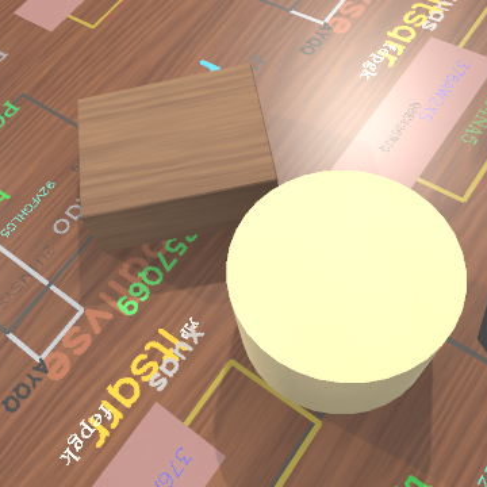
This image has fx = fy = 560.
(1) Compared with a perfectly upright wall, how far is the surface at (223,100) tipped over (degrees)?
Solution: 90°.
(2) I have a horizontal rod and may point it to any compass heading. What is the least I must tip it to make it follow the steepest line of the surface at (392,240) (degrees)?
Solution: 0°.
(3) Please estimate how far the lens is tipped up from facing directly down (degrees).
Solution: 27°.
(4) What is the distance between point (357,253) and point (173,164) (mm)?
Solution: 69mm.
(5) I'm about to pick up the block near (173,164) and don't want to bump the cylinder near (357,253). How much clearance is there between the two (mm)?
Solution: 10mm.
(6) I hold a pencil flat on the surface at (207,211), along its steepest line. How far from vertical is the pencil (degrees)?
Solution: 0°.
